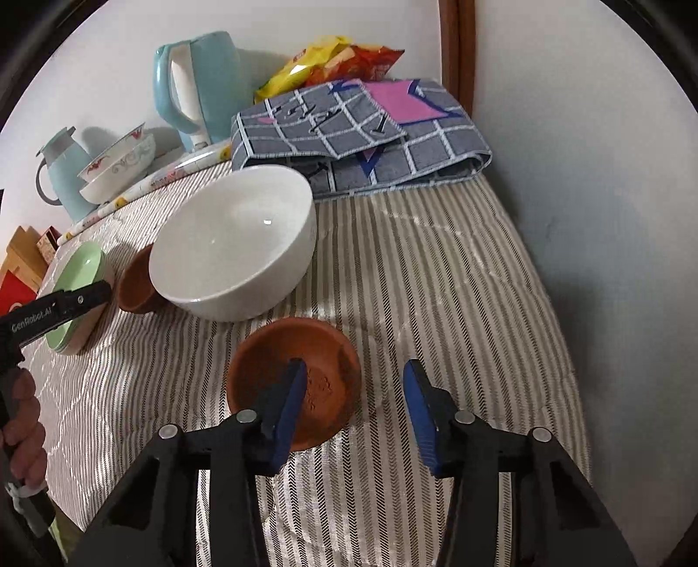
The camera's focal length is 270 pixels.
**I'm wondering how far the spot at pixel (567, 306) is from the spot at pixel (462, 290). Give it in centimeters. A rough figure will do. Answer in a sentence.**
The Euclidean distance from the spot at pixel (462, 290) to the spot at pixel (567, 306) measures 23 cm.

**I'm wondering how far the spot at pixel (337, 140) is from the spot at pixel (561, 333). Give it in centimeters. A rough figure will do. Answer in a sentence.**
The Euclidean distance from the spot at pixel (561, 333) to the spot at pixel (337, 140) measures 26 cm.

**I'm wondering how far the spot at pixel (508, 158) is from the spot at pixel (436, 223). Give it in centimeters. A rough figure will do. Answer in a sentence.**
The Euclidean distance from the spot at pixel (436, 223) to the spot at pixel (508, 158) measures 28 cm.

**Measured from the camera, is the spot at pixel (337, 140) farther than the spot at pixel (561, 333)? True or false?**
true

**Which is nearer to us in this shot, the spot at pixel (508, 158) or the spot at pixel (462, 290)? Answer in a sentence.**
Of the spot at pixel (508, 158) and the spot at pixel (462, 290), the one in front from the camera's view is the spot at pixel (462, 290).

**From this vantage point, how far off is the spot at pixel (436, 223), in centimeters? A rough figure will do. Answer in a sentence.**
Relative to the camera, the spot at pixel (436, 223) sits at a depth of 21 cm.

